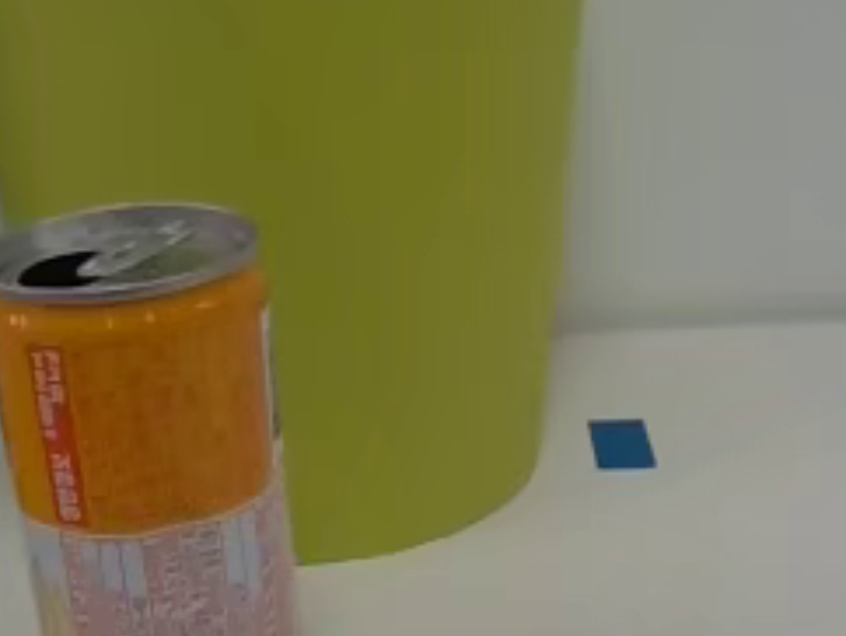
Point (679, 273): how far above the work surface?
2.1 centimetres
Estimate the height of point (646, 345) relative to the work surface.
0.0 centimetres
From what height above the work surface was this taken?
20.2 centimetres
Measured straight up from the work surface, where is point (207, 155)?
12.4 centimetres
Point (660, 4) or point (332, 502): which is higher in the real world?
point (660, 4)
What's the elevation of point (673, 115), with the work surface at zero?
8.4 centimetres
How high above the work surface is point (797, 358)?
0.0 centimetres
